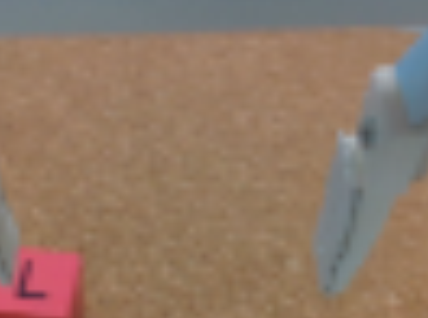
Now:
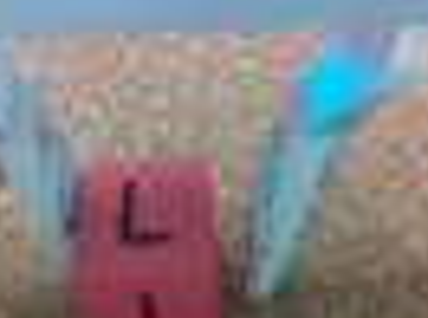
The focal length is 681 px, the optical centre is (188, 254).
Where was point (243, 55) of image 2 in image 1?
[150, 198]
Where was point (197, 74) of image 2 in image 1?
[117, 205]
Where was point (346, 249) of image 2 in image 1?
out of view
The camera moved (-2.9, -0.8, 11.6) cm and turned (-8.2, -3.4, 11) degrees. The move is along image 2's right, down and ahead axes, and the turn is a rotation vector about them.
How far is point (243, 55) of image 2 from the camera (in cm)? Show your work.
Same point in image 1: (150, 198)
Lens distortion: small
With the camera's turn undone = (150, 198) rotated by (8.2, 3.4, -11) degrees = (170, 103)
Shift in x = 170 - 243 = -73 px
Pixels from centre = 170 - 188 = -18 px
Depth = (focal length * move right - pixels from centre * move ahead) / shift = (681 * (-2.9) - (-18) * 11.6) / (-73) = (-1974.9 - (-208.8)) / (-73) = -1766.1 / (-73) = 24.2 cm
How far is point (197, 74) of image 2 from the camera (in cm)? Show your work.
Same point in image 1: (117, 205)
Lens distortion: small
With the camera's turn undone = (117, 205) rotated by (8.2, 3.4, -11) degrees = (139, 117)
Shift in x = 139 - 197 = -58 px
Pixels from centre = 139 - 188 = -49 px
Depth = (focal length * move right - pixels from centre * move ahead) / shift = (681 * (-2.9) - (-49) * 11.6) / (-58) = (-1974.9 - (-568.4)) / (-58) = -1406.5 / (-58) = 24.2 cm
